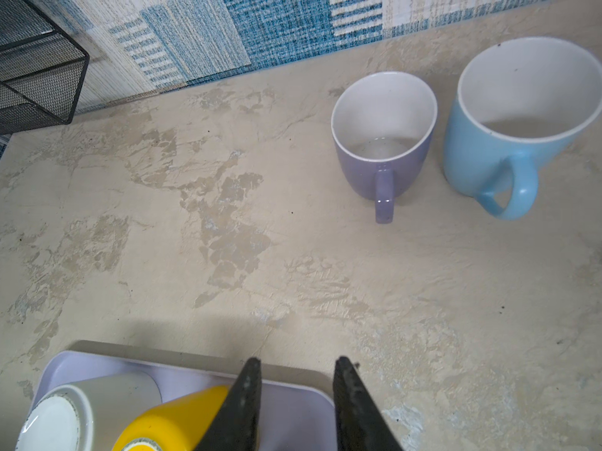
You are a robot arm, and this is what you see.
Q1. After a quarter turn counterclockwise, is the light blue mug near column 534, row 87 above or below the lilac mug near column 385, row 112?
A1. Above

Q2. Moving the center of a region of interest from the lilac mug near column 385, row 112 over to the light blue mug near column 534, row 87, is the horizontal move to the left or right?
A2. Right

